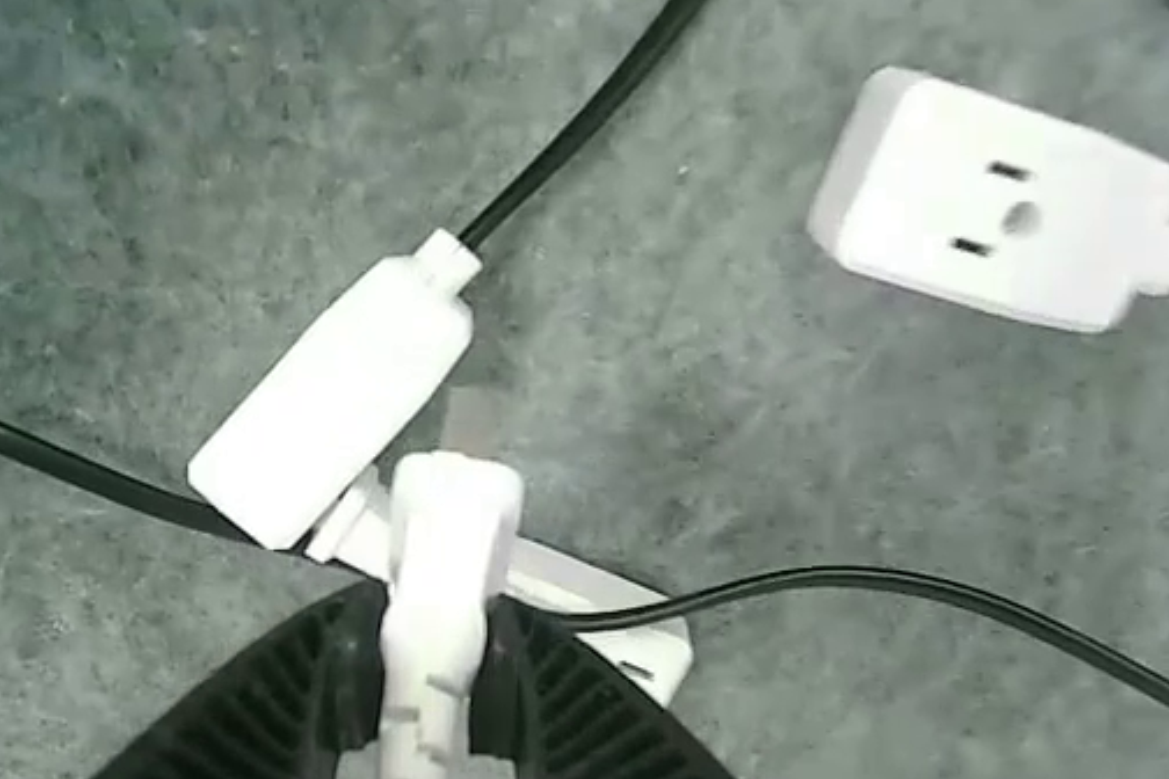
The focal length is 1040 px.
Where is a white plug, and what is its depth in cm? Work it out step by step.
Location: (959, 195)
Edge pixels: (980, 308), (1045, 115)
Apparent size = sqrt((1045 - 980)^2 + (308 - 115)^2) = 204 px
Physical size ≈ 3.0 cm
Distance = focal length * physical size / apparent size = 1040 * 3.0 / 204 = 15.3 cm
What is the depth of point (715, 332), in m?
0.19
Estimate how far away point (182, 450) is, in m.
0.20
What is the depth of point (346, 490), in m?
0.17
